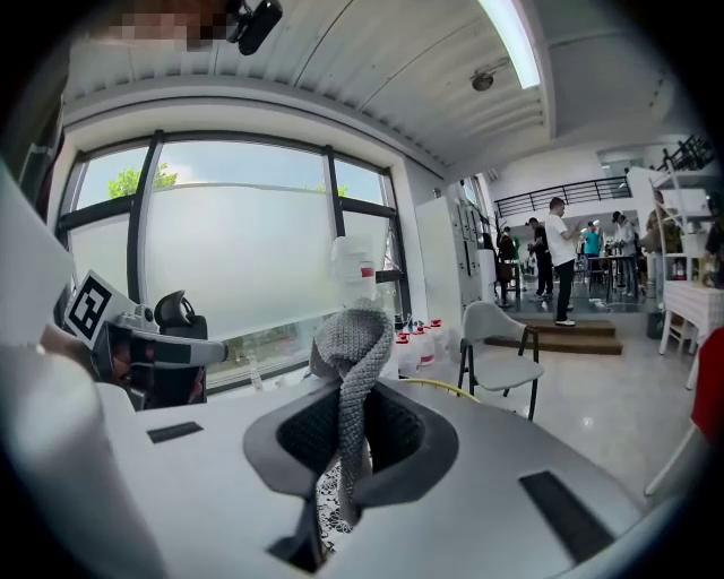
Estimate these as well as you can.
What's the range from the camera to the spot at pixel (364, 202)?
181.1 centimeters
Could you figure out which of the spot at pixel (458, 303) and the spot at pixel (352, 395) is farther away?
the spot at pixel (458, 303)
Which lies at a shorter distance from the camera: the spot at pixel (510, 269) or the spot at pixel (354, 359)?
the spot at pixel (354, 359)
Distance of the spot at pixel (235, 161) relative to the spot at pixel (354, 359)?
186.2 centimeters
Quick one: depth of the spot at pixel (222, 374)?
105.5 centimeters
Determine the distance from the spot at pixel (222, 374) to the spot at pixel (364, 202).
215.4 centimeters
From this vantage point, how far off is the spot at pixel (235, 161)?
106.7 centimeters
